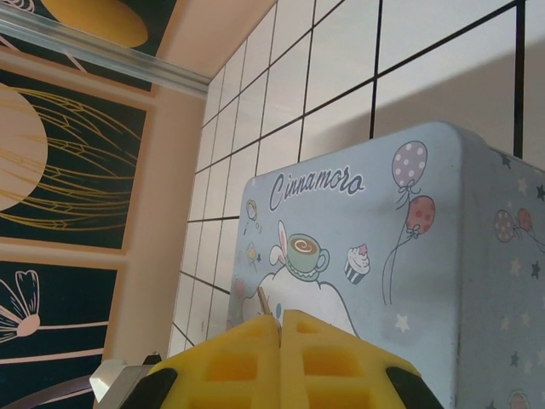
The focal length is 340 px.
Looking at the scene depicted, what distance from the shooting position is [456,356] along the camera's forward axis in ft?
0.339

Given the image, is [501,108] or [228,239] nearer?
[501,108]

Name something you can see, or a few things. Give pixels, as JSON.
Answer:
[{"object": "key", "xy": [265, 300]}]

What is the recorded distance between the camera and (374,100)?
10.07 inches

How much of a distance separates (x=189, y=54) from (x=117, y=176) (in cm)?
29.5

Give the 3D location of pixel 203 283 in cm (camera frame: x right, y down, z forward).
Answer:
(-10.8, 11.9, 53.4)

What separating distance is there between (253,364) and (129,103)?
77.0 centimetres

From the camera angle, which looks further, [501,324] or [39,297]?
[39,297]

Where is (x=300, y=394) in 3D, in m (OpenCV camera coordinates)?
(0.005, 0.031, 0.055)

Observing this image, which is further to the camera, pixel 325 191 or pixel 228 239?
pixel 228 239

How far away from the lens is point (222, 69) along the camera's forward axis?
0.650 metres

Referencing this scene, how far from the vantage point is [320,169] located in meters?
0.180

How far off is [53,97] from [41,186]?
0.583 feet

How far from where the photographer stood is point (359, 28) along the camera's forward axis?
0.287 m

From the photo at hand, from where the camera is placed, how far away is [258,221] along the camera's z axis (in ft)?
0.768

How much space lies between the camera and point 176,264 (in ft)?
2.440

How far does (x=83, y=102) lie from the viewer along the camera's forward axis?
685 mm

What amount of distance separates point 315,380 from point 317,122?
28.8 centimetres
